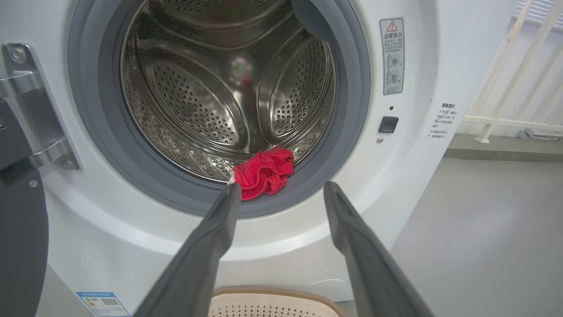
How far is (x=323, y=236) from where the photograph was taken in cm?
34.4

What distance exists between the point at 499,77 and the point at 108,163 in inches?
68.25

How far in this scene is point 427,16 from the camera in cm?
20.3

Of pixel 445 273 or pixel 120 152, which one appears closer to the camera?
pixel 120 152

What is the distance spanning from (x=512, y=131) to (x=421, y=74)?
174.5 cm

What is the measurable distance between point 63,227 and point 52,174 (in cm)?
8.5

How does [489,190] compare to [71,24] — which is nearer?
[71,24]

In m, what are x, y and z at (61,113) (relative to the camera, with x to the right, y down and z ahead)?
(-0.231, -0.041, 0.211)

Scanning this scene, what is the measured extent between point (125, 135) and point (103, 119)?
3.9cm

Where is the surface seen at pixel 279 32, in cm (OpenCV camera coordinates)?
(-0.4, -27.3, 48.0)

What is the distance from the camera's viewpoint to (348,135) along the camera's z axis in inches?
10.73

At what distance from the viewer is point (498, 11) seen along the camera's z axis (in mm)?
200

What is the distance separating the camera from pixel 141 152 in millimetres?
284

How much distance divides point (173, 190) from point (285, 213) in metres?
0.164

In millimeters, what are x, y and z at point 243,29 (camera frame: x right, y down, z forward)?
(-89, -284, 485)

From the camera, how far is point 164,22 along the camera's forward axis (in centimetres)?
45.1

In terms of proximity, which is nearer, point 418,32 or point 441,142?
point 418,32

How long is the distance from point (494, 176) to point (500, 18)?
4.000 feet

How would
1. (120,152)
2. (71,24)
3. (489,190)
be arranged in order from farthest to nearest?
(489,190) > (120,152) > (71,24)

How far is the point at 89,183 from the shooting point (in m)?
0.256

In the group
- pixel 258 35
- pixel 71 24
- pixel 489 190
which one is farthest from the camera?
pixel 489 190

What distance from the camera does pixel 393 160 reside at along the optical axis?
0.297 m

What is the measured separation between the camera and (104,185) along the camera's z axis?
261 mm
